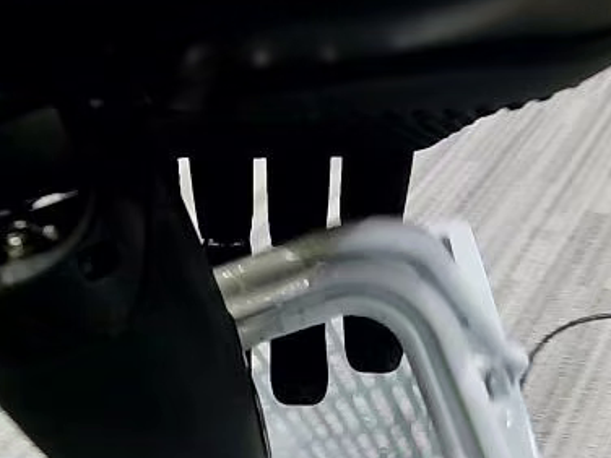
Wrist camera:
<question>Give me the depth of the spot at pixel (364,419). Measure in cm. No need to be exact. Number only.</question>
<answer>38</answer>
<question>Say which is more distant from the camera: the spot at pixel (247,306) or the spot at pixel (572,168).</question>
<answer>spot at pixel (572,168)</answer>
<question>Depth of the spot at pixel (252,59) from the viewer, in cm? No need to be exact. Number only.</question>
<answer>5</answer>
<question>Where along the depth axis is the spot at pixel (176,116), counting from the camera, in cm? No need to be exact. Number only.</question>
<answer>6</answer>
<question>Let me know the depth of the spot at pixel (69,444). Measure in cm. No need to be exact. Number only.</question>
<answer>6</answer>
